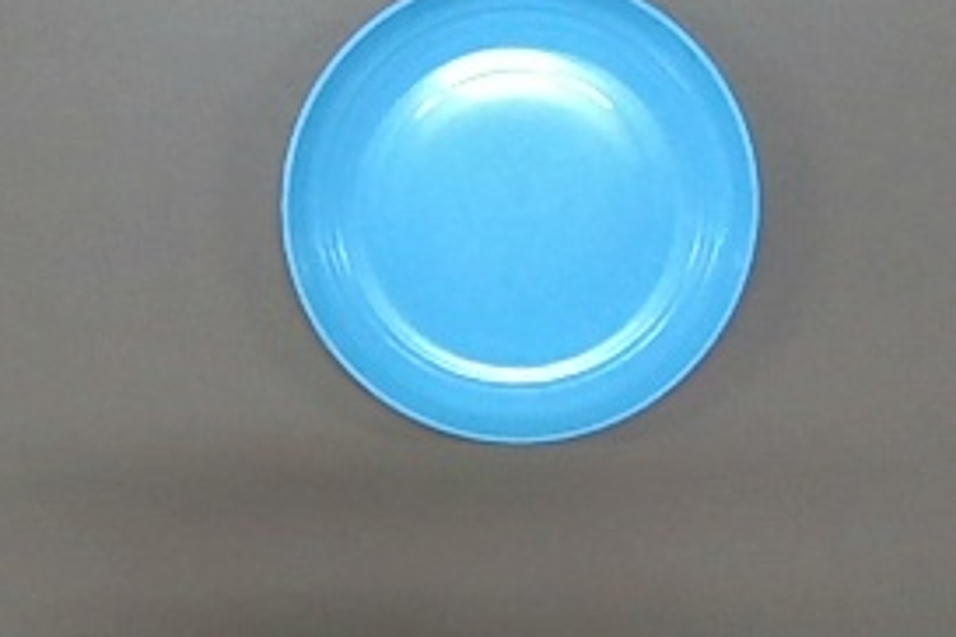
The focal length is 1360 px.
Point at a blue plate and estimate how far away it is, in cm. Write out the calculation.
Position in the image: (520, 173)
Opposite edges: (285, 206), (758, 206)
Apparent size = 758 - 285 = 473 px
Real size: about 19.6 cm
Depth = focal length * real size / apparent size = 1360 * 19.6 / 473 = 56.4 cm
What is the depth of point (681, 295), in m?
0.577
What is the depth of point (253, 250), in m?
0.590
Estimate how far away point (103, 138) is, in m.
0.585
